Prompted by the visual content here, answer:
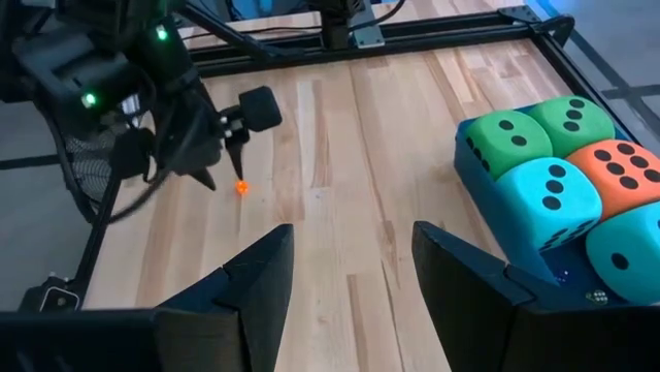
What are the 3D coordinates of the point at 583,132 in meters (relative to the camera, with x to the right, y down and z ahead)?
(0.297, -0.060, 0.387)

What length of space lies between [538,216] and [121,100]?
407mm

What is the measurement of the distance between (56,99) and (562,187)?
462 mm

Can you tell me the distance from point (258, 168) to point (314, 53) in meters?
0.267

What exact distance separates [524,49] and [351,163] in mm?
413

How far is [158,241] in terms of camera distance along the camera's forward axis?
1.442 feet

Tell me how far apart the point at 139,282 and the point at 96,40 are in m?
0.280

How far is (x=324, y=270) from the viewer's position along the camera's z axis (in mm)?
401

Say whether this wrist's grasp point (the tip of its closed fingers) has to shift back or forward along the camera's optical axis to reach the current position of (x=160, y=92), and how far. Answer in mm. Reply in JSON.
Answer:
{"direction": "forward", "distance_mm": 205}

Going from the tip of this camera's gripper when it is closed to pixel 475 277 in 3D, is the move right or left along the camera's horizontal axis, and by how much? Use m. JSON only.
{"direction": "right", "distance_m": 0.020}

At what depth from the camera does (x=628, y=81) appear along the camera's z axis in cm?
171.5

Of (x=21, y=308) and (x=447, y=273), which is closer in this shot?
(x=447, y=273)

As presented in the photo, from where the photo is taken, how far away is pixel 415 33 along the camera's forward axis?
25.74 inches

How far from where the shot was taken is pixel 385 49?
2.047 ft

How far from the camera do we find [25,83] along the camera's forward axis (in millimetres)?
251

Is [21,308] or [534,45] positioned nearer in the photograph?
[21,308]

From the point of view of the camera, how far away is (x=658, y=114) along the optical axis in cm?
157.1

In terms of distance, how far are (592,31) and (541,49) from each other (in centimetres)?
193.8

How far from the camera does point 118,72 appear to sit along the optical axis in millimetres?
274

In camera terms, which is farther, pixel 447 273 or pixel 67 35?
pixel 67 35

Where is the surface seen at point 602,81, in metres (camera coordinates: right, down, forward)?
(1.428, -0.534, 1.728)

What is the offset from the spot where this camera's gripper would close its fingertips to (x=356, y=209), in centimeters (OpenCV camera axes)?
(2.6, 1.5, 33.7)

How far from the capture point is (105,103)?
272 millimetres

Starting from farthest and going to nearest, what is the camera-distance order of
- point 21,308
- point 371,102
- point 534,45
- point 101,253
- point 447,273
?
point 534,45
point 371,102
point 101,253
point 21,308
point 447,273

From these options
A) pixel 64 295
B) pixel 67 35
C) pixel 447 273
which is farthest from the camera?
pixel 64 295

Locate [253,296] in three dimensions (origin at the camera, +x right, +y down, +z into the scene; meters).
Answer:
(-0.015, 0.022, 0.066)

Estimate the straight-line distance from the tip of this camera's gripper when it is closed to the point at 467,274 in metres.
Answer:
0.042
